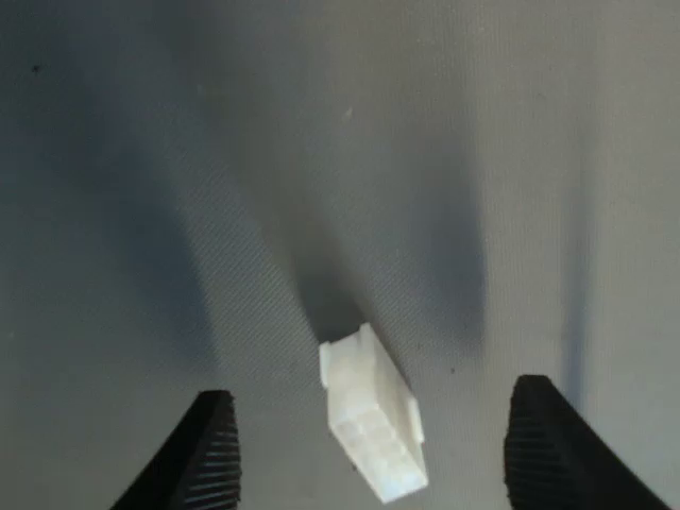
depth reading for the spot at pixel [395, 350]: 133 mm
nearer item, the spot at pixel [201, 170] vs the spot at pixel [305, 390]: the spot at pixel [201, 170]
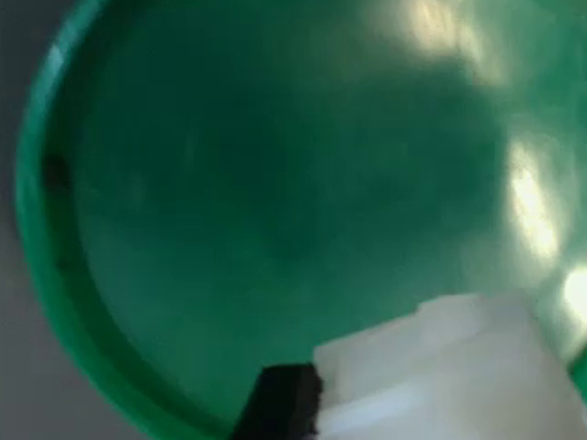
depth reading for the spot at pixel [303, 76]: 142 mm
